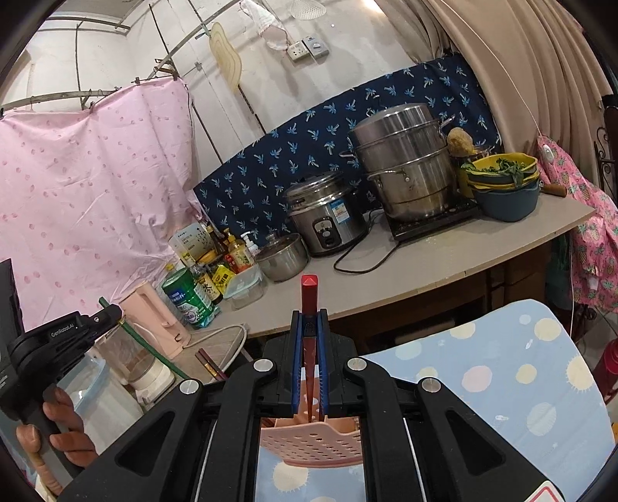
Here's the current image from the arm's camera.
What's the distance to point (x=284, y=248) from the camera position (centimeters)? Answer: 78.9 cm
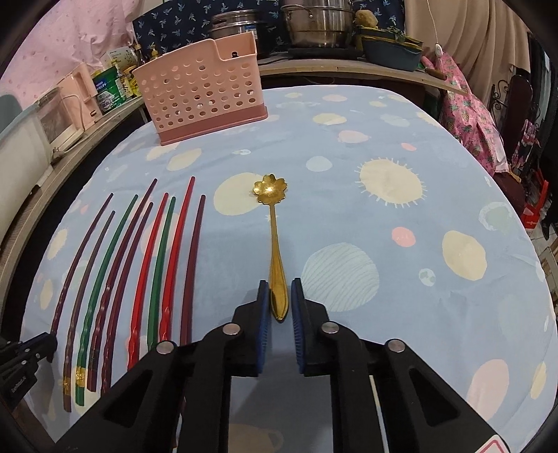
What's the distance to point (x=226, y=248) from the camera position (centimeters)? Answer: 15.4 cm
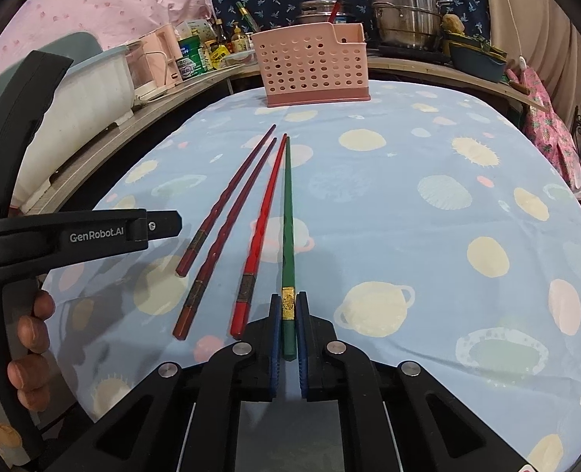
What's the distance to point (x=298, y=125) from the camera position (centimeters)? Answer: 29.3 cm
